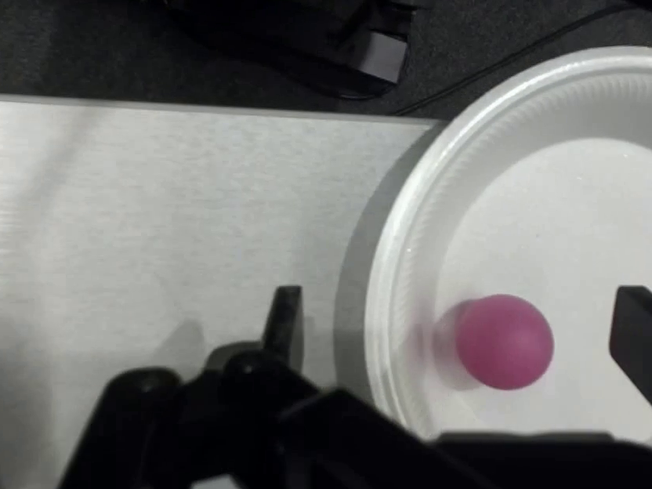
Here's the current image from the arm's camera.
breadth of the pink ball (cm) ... 4
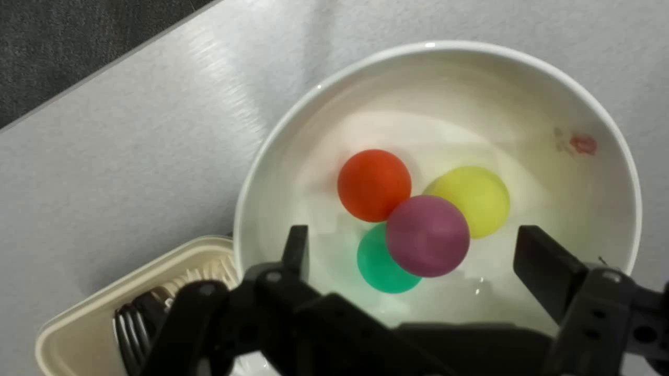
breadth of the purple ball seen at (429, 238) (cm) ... 4
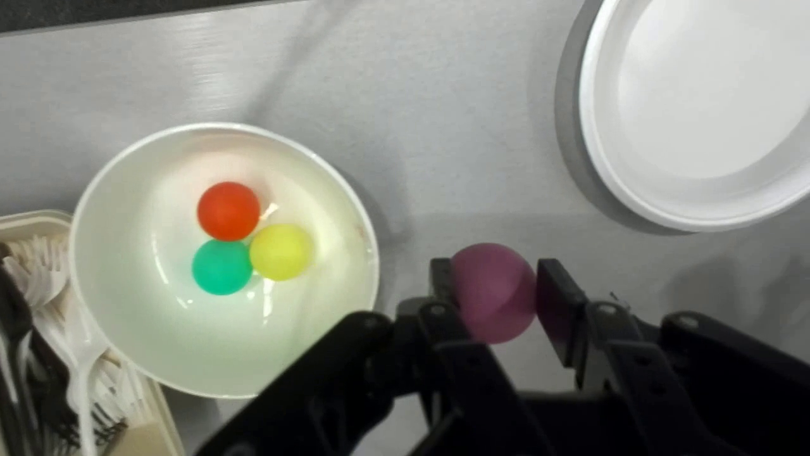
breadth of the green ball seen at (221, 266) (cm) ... 4
